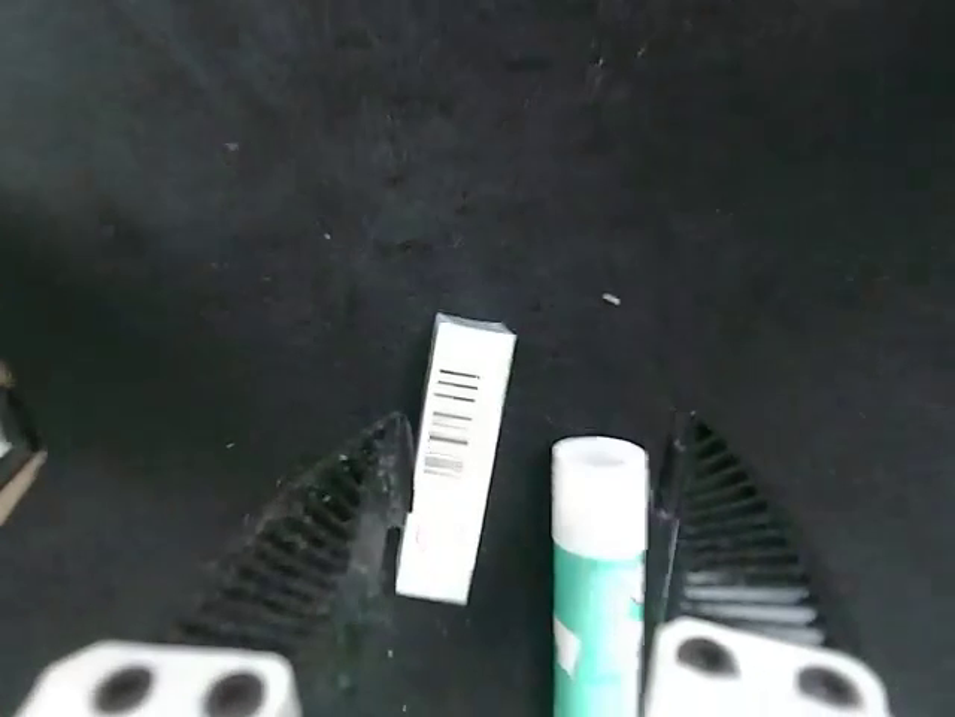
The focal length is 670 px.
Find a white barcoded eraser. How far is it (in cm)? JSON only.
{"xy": [454, 454], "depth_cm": 13.5}
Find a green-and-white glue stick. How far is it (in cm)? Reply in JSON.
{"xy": [597, 583], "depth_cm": 13.6}
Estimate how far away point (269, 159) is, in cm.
13.4
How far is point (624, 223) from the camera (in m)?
0.143
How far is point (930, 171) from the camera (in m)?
0.147
